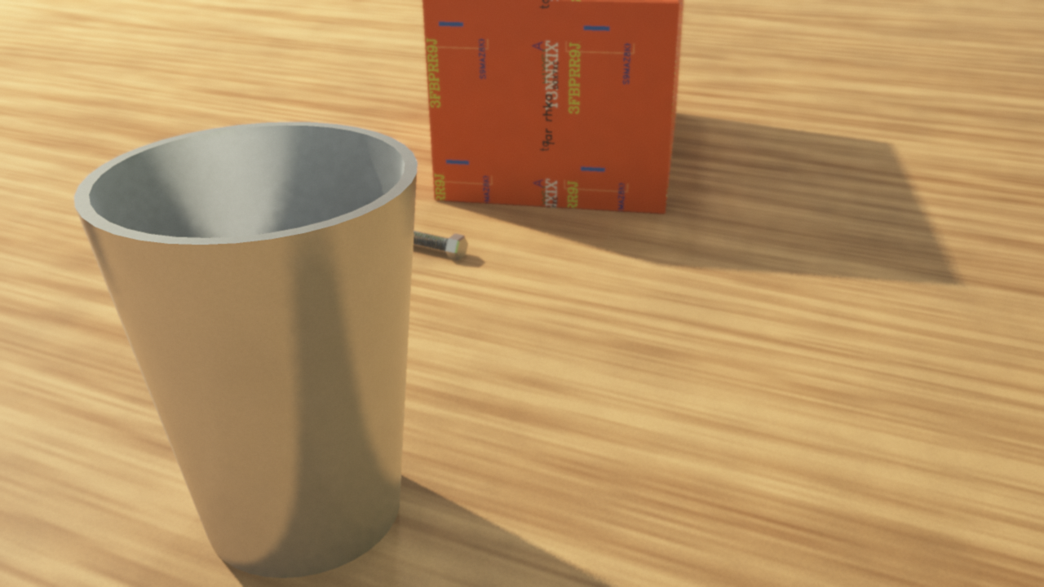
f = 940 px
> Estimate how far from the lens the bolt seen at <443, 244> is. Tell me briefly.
Approximately 15.5 inches.
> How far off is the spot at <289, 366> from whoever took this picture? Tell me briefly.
Close to 7.8 inches.
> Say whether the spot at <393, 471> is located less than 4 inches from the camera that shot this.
No
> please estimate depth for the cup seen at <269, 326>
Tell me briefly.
Maybe 7.6 inches.
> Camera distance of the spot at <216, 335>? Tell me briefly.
7.6 inches or so.
